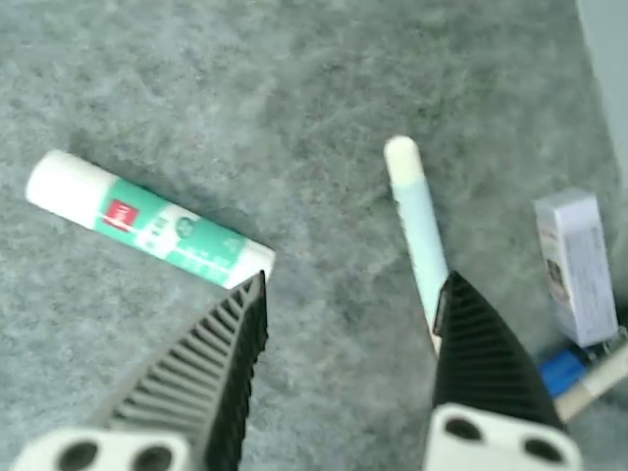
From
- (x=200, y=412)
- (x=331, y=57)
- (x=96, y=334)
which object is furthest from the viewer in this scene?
(x=96, y=334)

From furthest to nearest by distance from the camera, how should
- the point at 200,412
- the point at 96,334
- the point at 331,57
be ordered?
1. the point at 96,334
2. the point at 331,57
3. the point at 200,412

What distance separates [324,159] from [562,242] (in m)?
0.089

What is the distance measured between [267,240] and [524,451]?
0.111 meters

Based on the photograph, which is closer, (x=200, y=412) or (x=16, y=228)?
(x=200, y=412)

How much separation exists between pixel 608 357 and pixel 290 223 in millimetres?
142

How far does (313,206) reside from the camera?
0.163 meters

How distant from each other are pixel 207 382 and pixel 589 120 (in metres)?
0.157

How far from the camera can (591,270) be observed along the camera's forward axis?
0.161 metres

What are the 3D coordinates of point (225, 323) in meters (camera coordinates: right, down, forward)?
(-0.021, 0.022, 0.109)

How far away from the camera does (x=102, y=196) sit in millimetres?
141

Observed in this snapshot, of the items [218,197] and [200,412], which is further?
[218,197]

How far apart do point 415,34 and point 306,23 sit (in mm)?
36

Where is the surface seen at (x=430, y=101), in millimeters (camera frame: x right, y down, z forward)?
(41, -46, 154)

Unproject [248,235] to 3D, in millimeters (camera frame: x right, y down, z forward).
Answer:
(-24, 0, 165)

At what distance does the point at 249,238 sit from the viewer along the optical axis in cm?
15.8

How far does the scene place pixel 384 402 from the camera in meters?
0.192

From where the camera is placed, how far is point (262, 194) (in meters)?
0.160

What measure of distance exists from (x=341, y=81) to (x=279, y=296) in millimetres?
83

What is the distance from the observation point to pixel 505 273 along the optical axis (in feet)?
0.581

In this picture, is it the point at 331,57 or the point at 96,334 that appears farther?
the point at 96,334

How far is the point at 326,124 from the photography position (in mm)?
155

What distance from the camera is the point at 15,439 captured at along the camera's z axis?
185mm
